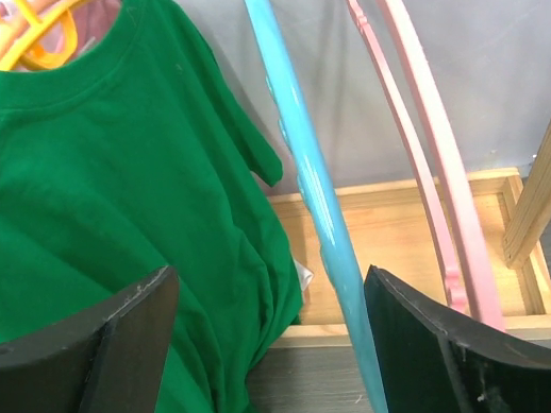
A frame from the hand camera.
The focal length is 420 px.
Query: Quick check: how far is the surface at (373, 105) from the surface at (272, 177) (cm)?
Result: 17.0 cm
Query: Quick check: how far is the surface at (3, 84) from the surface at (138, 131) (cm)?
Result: 11.8 cm
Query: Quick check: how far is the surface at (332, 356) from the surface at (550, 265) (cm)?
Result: 32.3 cm
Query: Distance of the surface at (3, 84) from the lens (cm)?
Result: 22.4 cm
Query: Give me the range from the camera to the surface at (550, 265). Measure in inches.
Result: 22.1 in
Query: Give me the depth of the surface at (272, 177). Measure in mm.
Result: 603 mm
